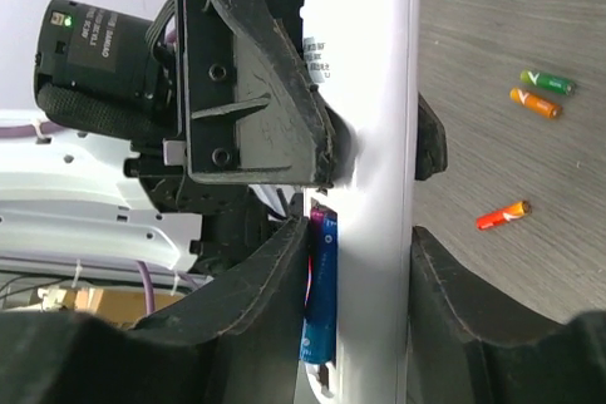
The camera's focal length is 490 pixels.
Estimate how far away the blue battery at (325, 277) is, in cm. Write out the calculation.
True size ≈ 4.2 cm
Opposite edges: (316, 364), (333, 214)
Size in pixels = √((333 − 316)² + (364 − 214)²) = 151 px
Depth = focal length × true size ÷ size in pixels = 490 × 4.2 ÷ 151 = 13.6 cm
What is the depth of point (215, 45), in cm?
17.3
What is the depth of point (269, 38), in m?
0.141
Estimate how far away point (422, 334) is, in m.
0.109
